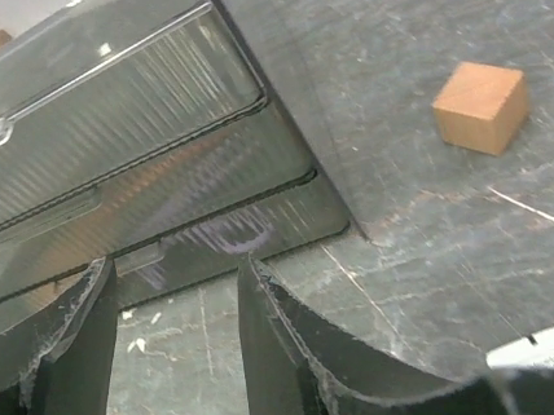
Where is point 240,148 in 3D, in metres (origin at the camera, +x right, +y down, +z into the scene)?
(-0.016, -0.024, 0.230)

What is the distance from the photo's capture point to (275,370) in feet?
0.299

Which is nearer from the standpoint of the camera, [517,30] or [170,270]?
[170,270]

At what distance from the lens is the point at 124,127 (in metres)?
0.206

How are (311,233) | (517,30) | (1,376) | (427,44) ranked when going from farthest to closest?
(427,44)
(517,30)
(311,233)
(1,376)

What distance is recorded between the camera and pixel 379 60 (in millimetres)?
359

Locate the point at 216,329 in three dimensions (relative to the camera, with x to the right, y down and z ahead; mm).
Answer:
(-33, 66, 302)

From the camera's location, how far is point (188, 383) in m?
0.292

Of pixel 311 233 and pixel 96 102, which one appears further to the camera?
pixel 311 233

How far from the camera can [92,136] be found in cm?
20.7

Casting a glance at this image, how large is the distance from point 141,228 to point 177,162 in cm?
4.9

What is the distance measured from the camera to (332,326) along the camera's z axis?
0.329 ft

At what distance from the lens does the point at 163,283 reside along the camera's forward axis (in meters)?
0.310

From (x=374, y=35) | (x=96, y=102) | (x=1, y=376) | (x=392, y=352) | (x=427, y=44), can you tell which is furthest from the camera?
(x=374, y=35)

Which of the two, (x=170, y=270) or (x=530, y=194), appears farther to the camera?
(x=170, y=270)

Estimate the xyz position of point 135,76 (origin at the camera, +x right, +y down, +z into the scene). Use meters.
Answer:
(-0.049, -0.045, 0.188)

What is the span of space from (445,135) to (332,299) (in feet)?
0.333

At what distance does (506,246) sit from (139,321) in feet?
0.650

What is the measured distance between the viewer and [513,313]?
0.250 metres

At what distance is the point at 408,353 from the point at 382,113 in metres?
0.142

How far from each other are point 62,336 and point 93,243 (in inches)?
7.31

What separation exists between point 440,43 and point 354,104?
0.059 m

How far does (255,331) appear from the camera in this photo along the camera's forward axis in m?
0.110
